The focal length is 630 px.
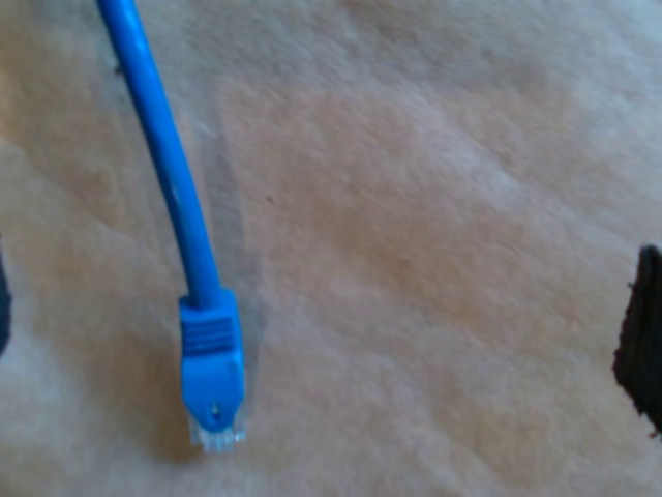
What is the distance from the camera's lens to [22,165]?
13.7 cm

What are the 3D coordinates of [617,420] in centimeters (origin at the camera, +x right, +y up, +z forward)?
(7.3, -4.6, 16.6)

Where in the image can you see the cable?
[164, 166]

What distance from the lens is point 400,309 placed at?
154 millimetres

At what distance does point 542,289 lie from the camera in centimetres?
15.4

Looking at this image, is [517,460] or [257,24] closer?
[257,24]

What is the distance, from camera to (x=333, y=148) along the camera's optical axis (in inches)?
5.55

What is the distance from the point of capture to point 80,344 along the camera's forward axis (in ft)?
0.50

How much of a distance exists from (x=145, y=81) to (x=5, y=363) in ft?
0.26

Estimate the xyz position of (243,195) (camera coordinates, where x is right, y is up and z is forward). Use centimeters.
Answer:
(-2.2, 1.2, 14.3)

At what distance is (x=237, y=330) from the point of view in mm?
137

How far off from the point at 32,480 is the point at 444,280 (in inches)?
4.53

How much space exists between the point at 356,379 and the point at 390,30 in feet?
0.27

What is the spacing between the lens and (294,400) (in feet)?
0.52

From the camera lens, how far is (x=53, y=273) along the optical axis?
0.14 meters

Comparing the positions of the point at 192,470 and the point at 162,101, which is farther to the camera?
the point at 192,470

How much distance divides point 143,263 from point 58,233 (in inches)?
0.76
